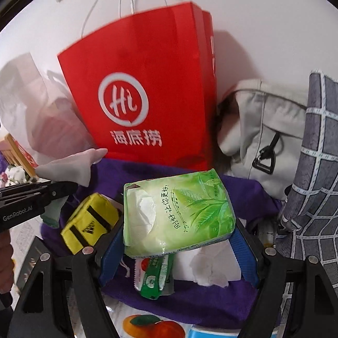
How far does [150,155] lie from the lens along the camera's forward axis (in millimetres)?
268

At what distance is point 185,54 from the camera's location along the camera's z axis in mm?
143

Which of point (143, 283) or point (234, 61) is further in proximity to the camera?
point (234, 61)

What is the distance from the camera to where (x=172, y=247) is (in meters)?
0.09

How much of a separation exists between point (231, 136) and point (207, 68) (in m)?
0.11

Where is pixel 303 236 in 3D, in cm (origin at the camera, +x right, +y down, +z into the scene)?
(19.1, 9.5, 15.3)

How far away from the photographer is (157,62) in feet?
0.51

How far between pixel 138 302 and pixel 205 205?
14.1 cm

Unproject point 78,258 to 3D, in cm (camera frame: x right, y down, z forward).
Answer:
(-4.7, 4.4, 6.3)

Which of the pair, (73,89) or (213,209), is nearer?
(213,209)

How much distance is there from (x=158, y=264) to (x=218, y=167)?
204mm

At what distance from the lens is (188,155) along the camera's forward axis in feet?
0.80

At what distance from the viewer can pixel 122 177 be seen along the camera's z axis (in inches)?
11.87

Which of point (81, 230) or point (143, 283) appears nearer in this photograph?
point (143, 283)

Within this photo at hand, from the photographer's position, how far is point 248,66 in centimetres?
21.6

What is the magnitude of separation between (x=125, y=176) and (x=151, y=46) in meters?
0.23

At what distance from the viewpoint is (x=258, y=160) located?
203 mm
